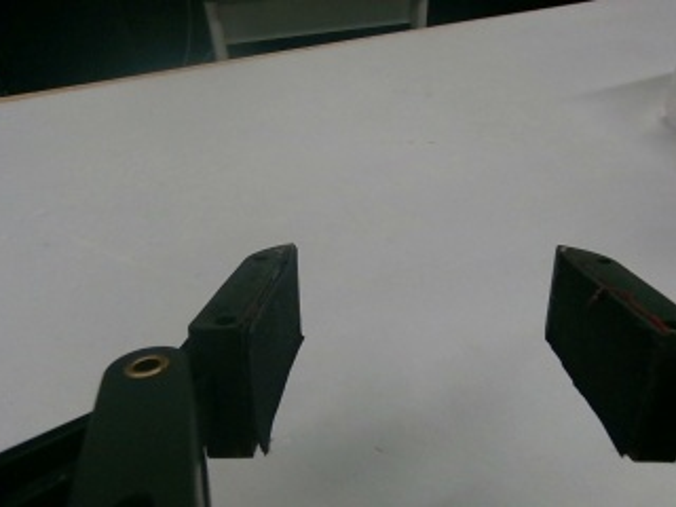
In this image, the depth of the surface at (522, 288) is roughly 20 cm.
The estimated distance from the surface at (522, 288) to the surface at (165, 102) is 28 cm.
Going straight from the surface at (459, 254) to the surface at (317, 36) covers 161 cm.
By my estimate, the surface at (317, 36) is 162 cm from the camera.
The camera sees the surface at (165, 102) at a depth of 34 cm.
